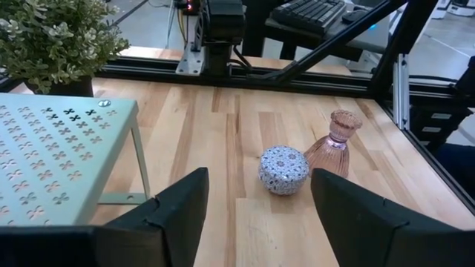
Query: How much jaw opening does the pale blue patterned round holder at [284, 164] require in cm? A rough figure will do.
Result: About 6 centimetres.
